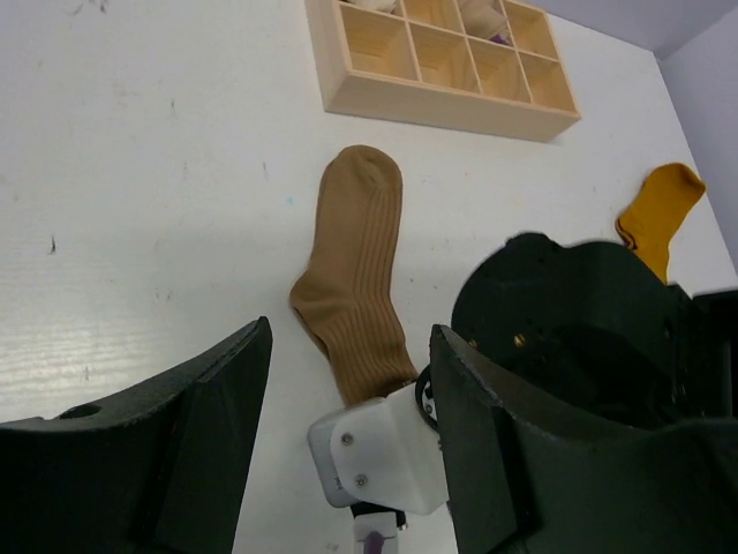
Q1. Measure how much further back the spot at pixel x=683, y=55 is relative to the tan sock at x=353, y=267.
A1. 40.4 cm

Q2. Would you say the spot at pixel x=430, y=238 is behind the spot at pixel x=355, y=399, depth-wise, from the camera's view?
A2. Yes

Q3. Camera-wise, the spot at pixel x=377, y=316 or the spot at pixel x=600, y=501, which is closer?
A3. The spot at pixel x=600, y=501

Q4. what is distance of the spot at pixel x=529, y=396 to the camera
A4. 8.7 cm

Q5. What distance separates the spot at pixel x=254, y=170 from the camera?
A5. 37.8 cm

